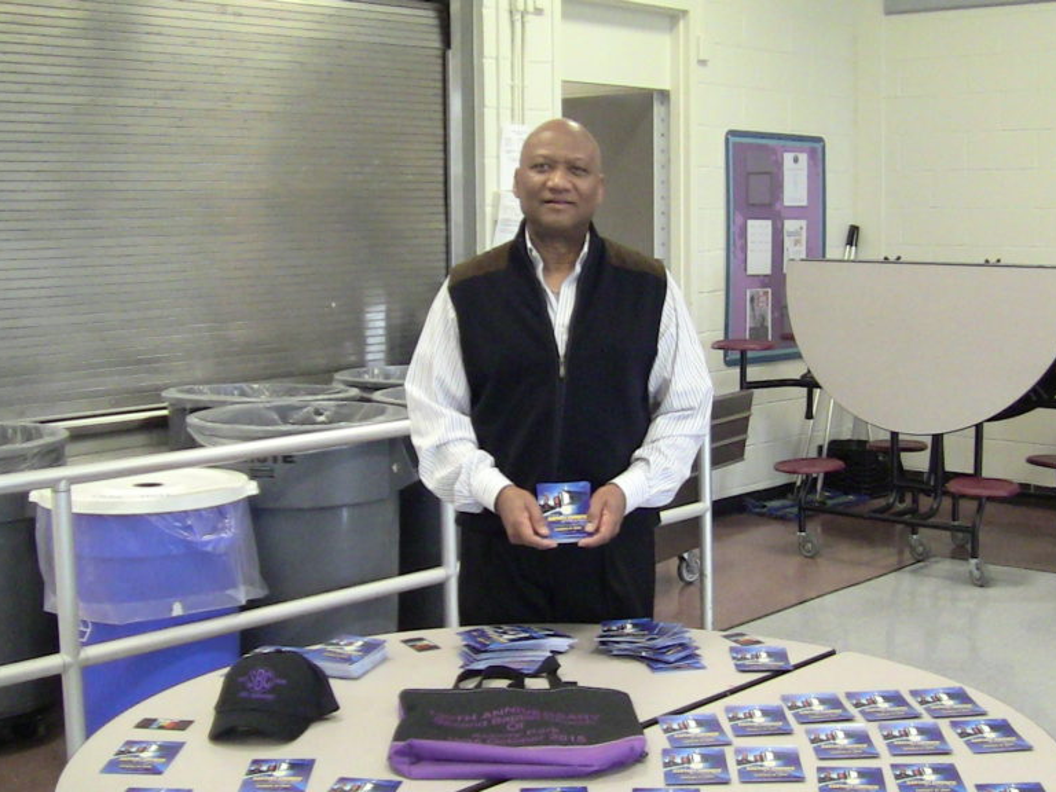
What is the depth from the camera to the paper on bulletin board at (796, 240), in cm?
691.8
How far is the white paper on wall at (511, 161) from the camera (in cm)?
525.0
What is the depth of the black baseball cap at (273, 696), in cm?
193.3
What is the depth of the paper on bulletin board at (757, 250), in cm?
671.1
